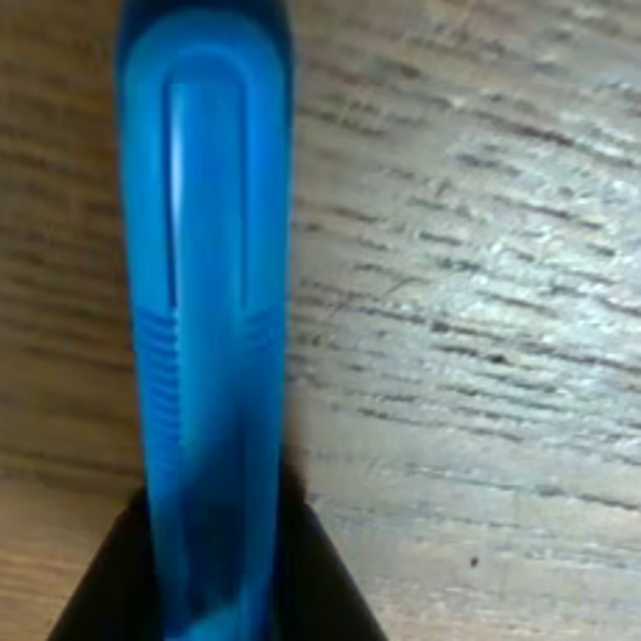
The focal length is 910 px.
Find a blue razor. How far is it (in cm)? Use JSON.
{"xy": [207, 32], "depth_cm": 5.2}
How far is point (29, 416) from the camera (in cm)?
8.4
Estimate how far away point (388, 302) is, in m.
0.075
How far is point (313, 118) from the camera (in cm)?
6.3
